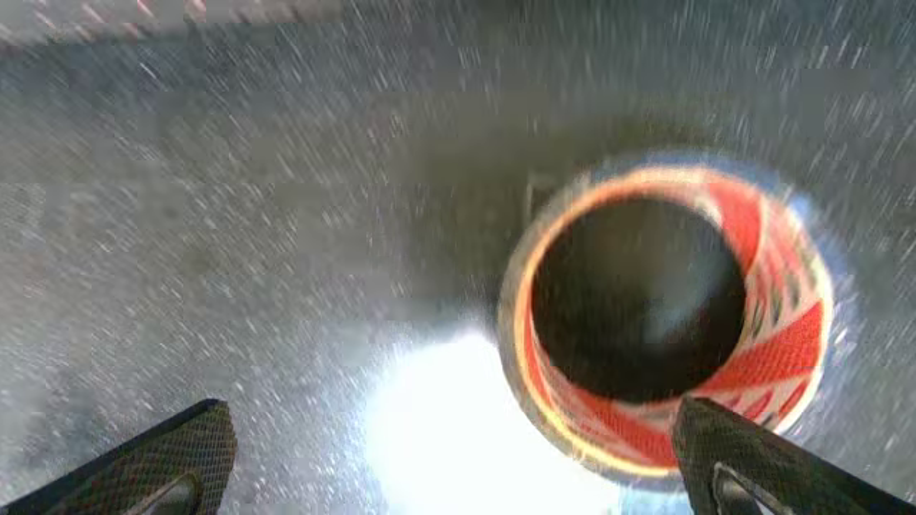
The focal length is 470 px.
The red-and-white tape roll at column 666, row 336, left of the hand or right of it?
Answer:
right
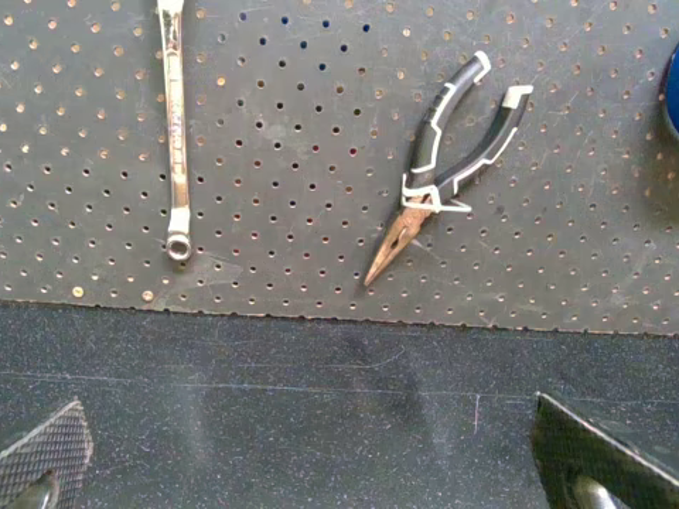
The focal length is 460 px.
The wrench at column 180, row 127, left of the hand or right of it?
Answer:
left
